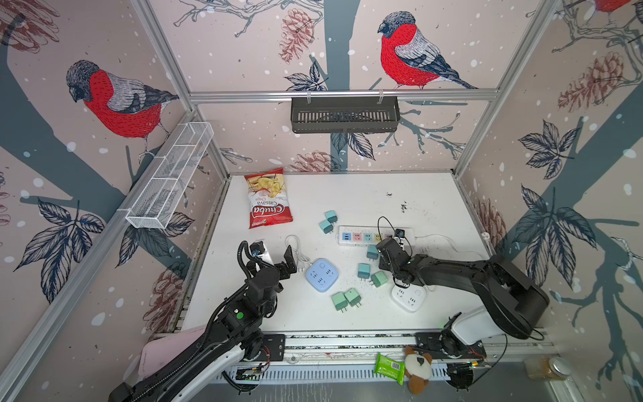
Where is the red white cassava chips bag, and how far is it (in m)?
(269, 204), 1.063 m
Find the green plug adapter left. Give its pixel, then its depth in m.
(339, 298), 0.835 m
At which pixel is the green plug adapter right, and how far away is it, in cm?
(353, 298), 82.0 cm
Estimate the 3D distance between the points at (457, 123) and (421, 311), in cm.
78.6
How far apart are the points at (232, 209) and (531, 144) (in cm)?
115.9
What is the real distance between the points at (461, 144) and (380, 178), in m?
0.41
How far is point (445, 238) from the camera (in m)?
0.99
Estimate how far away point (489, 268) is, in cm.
50.3
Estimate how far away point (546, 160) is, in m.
0.72
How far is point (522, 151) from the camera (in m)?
0.82
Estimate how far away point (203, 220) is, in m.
1.11
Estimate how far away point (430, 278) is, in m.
0.61
